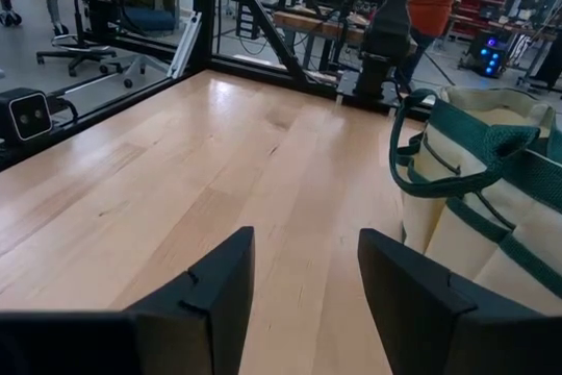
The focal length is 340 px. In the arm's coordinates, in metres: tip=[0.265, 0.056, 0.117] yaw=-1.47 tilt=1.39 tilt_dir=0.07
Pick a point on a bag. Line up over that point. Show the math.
Bag: at (489, 208)
Where the gripper would land: below the picture
Offset right in the picture ≈ 0.115 m
Offset up in the picture ≈ 0.075 m
Picture right, in the arm's axes = (cos(yaw), sin(yaw)) = (cos(-1.47), sin(-1.47)) = (0.101, -0.995)
Picture up, in the arm's axes = (-sin(yaw), cos(yaw)) = (0.995, 0.101)
Move = offset right * picture right + offset up * picture up = 0.115 * (0.101, -0.995) + 0.075 * (0.995, 0.101) = (0.086, -0.107) m
Goal = tip + move = (0.265, 0.056) + (0.086, -0.107) = (0.351, -0.051) m
Distance to move = sqrt(0.086^2 + (-0.107)^2) = 0.137 m
Lined up before the move (within 0.02 m)? 0.137 >= 0.02, so no
